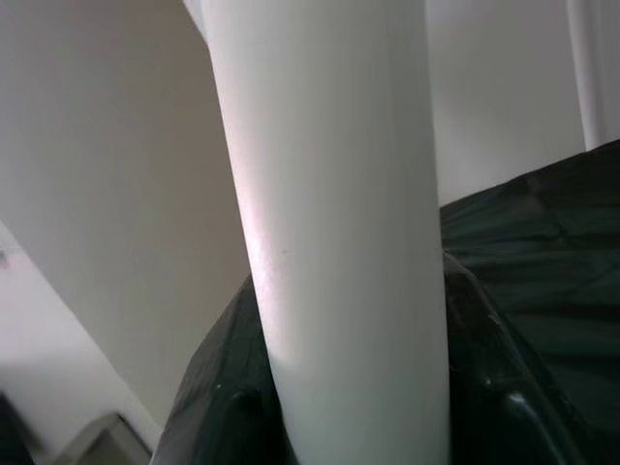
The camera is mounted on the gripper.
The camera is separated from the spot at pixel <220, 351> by 6.3 centimeters.
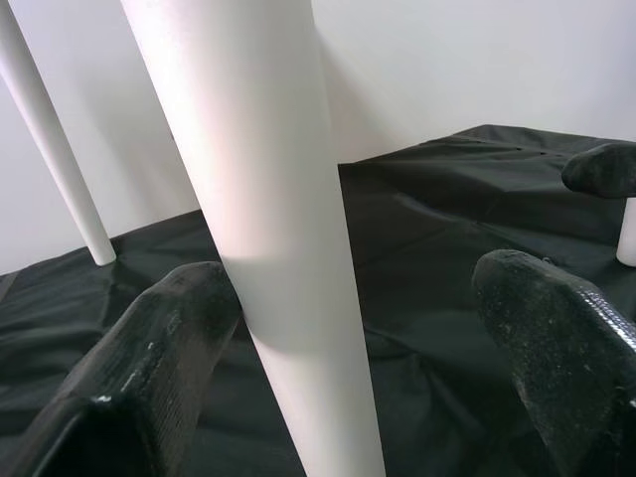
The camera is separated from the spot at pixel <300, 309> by 9.5 centimeters.
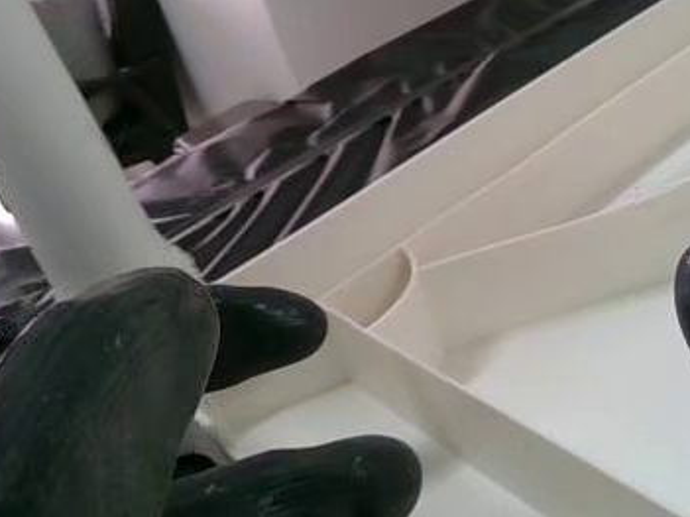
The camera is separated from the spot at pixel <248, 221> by 47.9 centimeters.
